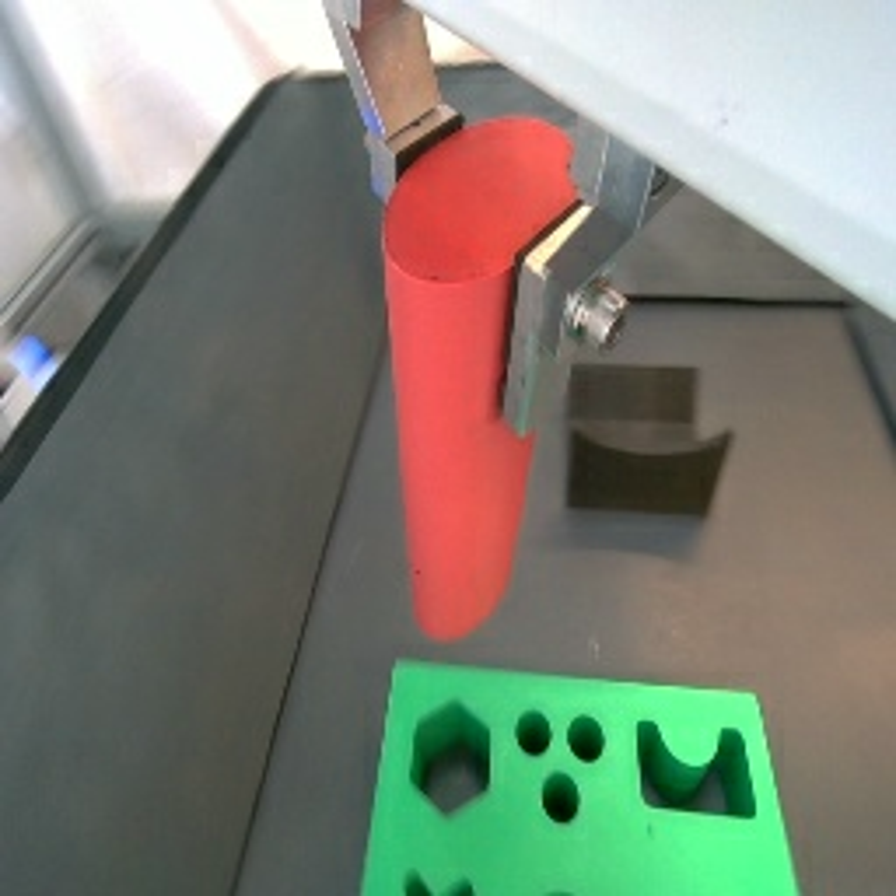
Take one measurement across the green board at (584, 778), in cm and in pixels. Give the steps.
Physical size: about 22.7 cm
Edge pixels: (379, 778), (771, 778)
Size in the image = 771 - 379 = 392 px
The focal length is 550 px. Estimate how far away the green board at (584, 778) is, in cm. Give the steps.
Depth = focal length * physical size / size in the image = 550 * 22.7 / 392 = 31.8 cm
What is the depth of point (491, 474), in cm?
16.1
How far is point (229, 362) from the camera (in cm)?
47.0
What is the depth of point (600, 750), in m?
0.34
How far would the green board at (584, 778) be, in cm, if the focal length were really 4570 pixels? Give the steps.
Depth = focal length * physical size / size in the image = 4570 * 22.7 / 392 = 264.6 cm
